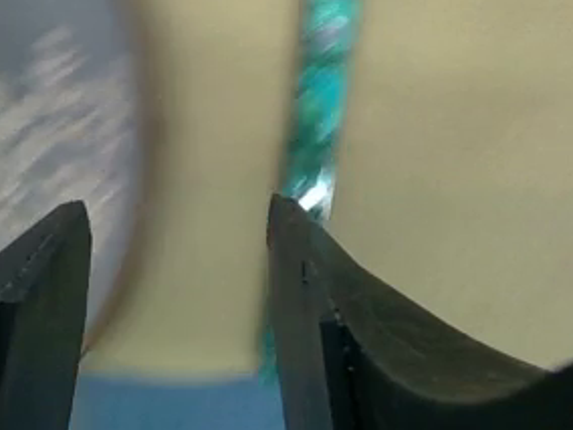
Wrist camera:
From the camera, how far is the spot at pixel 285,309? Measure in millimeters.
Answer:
It's 117 mm away.
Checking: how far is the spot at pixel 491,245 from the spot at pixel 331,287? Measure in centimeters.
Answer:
Somewhere around 14.4 cm.
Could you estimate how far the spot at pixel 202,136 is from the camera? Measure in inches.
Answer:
It's 8.6 in away.
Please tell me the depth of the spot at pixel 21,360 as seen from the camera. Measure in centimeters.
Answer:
It's about 9.2 cm away.
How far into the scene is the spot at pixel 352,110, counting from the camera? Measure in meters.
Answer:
It's roughly 0.221 m from the lens.
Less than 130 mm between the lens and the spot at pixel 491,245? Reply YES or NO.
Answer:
NO
